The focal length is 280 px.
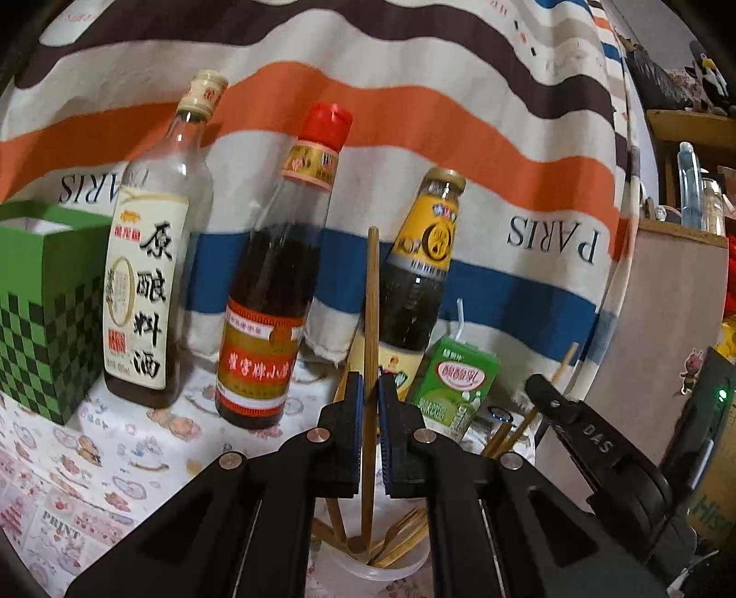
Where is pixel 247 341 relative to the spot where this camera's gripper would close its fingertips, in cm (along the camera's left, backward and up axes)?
(8.2, -5.2, 1.1)

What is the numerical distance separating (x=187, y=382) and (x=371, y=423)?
202mm

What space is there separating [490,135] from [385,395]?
259 mm

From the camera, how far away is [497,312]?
29.7 cm

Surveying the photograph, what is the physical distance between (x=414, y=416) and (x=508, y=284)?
0.826 feet

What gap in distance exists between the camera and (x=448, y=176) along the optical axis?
20.0cm

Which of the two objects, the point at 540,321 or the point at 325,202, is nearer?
the point at 325,202

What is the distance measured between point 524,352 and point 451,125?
0.225 m

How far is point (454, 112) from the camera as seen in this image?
0.643 feet

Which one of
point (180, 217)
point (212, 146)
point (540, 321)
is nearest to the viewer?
point (180, 217)

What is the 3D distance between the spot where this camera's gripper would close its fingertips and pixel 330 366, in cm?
18.9

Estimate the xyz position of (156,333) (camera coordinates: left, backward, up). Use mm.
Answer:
(146, -156, -18)

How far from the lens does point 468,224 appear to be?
0.253 metres

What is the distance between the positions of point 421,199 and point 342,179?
0.071 metres

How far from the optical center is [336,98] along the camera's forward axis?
19.8cm

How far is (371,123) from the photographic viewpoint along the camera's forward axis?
0.205m

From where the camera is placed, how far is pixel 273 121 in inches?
6.61

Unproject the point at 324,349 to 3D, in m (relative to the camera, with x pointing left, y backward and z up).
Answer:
(0.037, -0.247, -0.038)

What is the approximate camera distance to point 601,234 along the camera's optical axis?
19.4 centimetres

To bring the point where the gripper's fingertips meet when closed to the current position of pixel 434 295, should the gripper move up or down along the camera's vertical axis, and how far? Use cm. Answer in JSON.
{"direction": "up", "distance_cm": 4.4}

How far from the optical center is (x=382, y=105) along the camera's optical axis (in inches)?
7.84

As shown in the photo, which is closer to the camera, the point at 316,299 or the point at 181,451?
the point at 181,451

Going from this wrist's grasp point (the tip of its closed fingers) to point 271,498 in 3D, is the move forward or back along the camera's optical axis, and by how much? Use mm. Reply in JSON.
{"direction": "back", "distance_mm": 81}

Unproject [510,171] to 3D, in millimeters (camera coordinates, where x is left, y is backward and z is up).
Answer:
(-154, -249, 145)

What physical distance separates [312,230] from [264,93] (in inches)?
4.66

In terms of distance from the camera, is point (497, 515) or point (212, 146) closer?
point (497, 515)

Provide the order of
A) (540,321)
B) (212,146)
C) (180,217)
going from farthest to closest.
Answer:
(540,321)
(212,146)
(180,217)
